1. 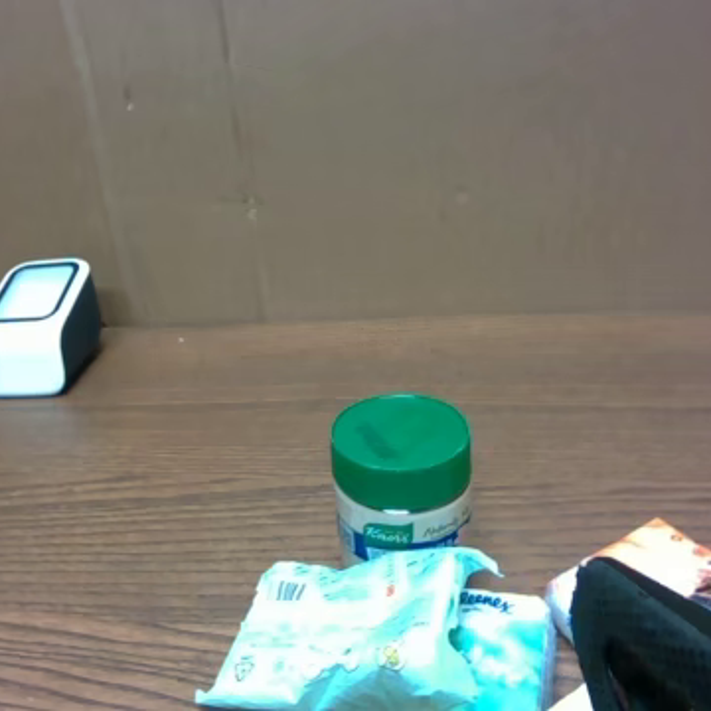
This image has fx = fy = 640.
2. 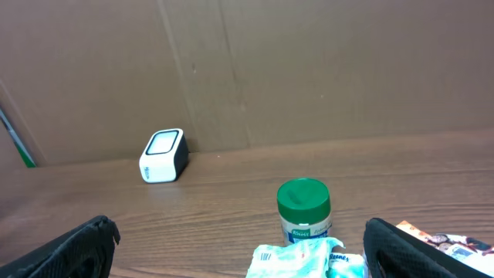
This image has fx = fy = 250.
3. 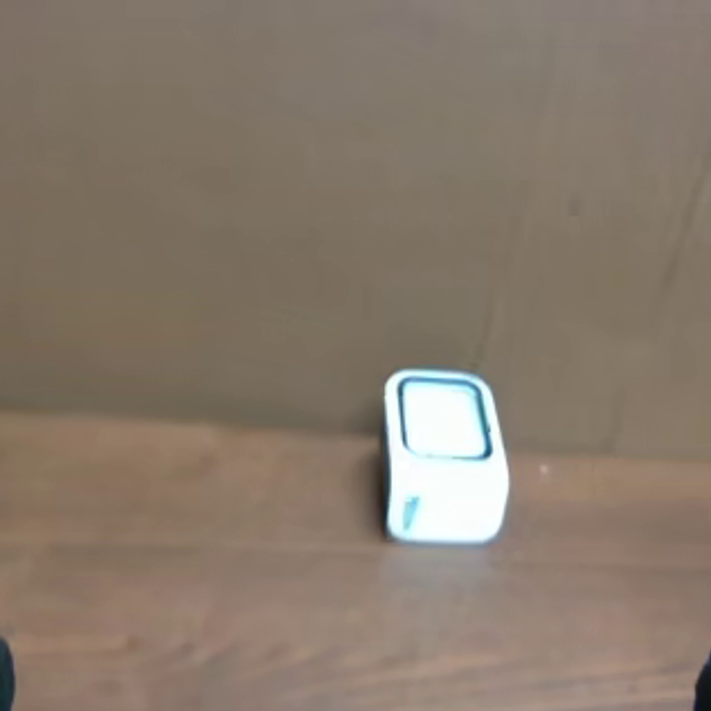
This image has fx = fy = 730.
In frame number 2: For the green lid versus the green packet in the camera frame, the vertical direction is up.
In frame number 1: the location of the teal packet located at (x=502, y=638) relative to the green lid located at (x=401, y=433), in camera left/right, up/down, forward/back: 0.032 m right, 0.078 m down and 0.043 m back
